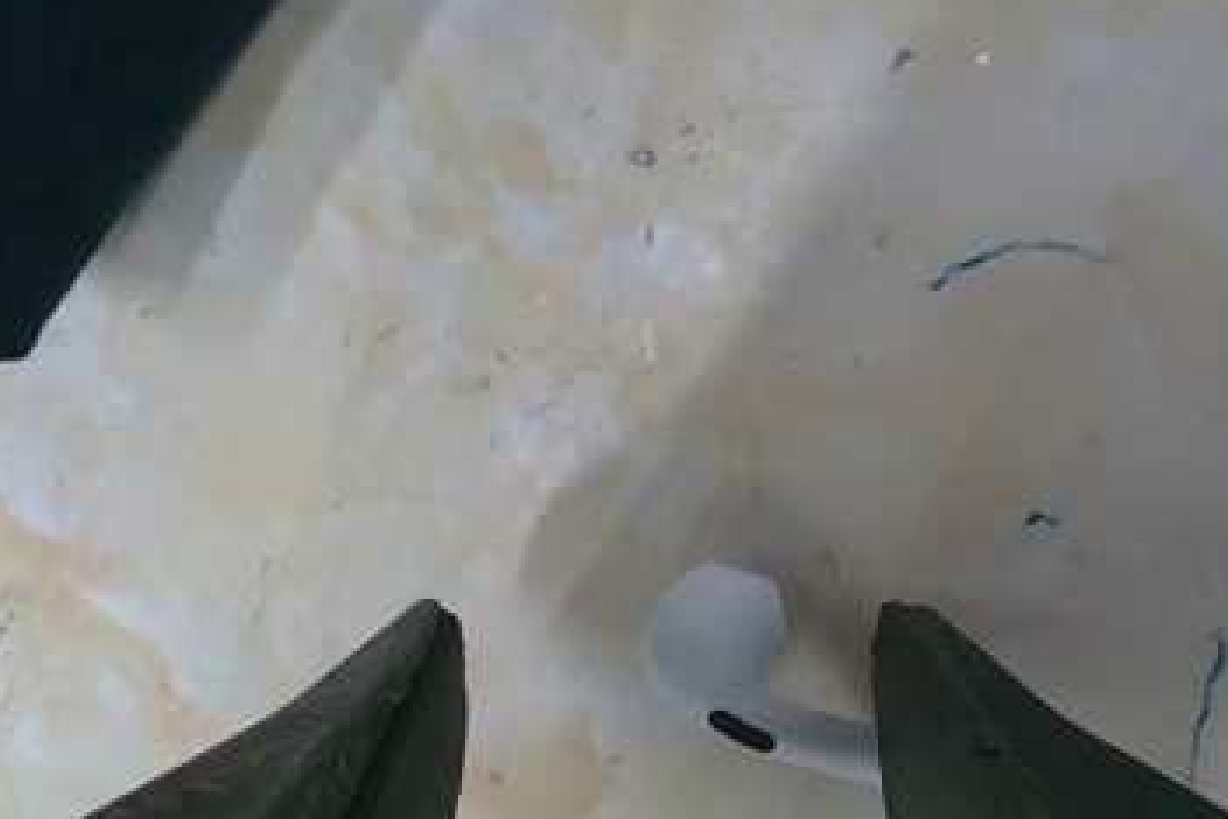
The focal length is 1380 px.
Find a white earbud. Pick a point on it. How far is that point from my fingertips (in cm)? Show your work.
Where the fingertips would meet: pixel (679, 628), depth ≈ 14.9 cm
White earbud: pixel (725, 652), depth ≈ 15.3 cm
Forward = object depth − fingertip depth = 15.3 − 14.9 = 0.4 cm
Right of the fingertips ≈ 0.5 cm
Down from the fingertips ≈ 0.3 cm
Total distance = √(forward² + right² + down²) = √(0.4² + 0.5² + 0.3²) = 0.7 cm
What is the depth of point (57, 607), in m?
0.181
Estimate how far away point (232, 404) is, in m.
0.165
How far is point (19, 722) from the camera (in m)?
0.188
